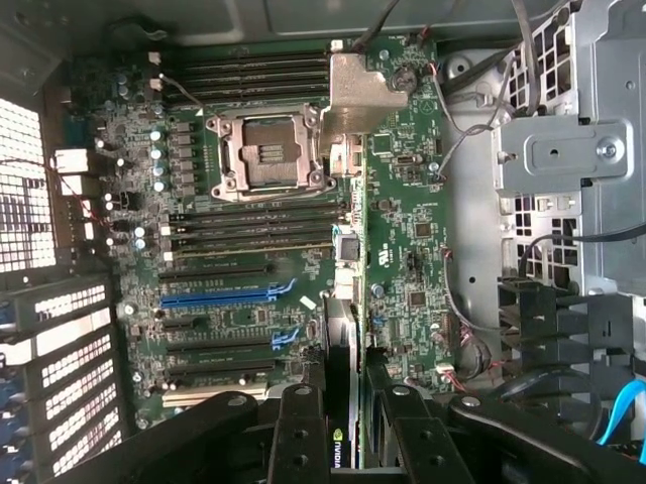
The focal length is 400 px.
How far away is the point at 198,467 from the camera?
3.42 inches

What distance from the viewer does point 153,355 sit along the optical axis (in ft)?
1.106

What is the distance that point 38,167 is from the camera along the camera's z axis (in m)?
0.284

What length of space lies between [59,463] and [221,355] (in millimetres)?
128

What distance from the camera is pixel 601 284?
26.0 cm

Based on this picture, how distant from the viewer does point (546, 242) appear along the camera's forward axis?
30.1cm

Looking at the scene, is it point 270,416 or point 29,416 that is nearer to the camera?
point 270,416

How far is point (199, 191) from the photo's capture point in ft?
1.080

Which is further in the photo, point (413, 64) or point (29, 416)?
point (413, 64)

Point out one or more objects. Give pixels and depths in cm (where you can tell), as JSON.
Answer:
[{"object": "empty square metal processor socket", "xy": [267, 151], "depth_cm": 32.6}, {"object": "card", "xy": [341, 333]}]

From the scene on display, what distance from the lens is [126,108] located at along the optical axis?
325mm

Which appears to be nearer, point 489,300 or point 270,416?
point 270,416

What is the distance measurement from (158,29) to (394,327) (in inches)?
11.88

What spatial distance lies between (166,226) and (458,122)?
263 millimetres

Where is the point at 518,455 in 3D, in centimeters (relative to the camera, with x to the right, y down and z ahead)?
(4.4, 4.6, 8.7)

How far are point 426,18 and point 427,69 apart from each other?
0.037m

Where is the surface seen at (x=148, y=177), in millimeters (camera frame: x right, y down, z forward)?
(-143, -57, 328)

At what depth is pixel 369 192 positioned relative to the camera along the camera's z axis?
1.093 feet
